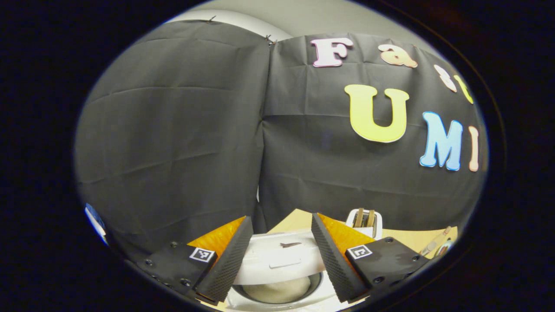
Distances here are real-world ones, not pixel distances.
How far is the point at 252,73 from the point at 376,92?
61.7 cm

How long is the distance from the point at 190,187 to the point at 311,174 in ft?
1.88

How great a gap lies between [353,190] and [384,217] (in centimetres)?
25.3

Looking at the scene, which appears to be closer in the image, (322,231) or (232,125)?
(322,231)

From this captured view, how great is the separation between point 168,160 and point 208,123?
0.24 metres

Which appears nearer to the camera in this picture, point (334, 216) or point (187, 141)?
point (187, 141)

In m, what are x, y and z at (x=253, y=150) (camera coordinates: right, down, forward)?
(-0.129, -0.044, 0.697)

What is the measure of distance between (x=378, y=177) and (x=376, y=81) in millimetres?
488

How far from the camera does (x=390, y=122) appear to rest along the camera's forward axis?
41.9cm

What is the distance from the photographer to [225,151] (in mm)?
593

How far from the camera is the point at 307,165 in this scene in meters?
0.68

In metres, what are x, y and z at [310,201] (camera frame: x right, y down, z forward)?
(0.173, 0.265, 0.702)

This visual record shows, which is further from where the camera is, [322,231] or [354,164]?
[354,164]

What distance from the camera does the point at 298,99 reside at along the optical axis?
0.64 meters

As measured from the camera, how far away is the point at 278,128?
73.0 centimetres

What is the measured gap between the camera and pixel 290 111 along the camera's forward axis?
67.1cm

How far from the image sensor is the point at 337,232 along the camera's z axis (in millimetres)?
98

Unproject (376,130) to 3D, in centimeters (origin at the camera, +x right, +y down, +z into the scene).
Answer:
(40.8, -13.2, 46.2)

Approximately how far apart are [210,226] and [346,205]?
70.2 centimetres

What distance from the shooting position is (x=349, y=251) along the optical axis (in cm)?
6.2

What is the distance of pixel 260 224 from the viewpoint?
0.87m

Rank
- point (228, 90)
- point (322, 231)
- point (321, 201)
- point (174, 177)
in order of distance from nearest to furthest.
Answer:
point (322, 231) < point (174, 177) < point (228, 90) < point (321, 201)

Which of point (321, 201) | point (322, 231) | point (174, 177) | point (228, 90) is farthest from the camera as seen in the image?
point (321, 201)
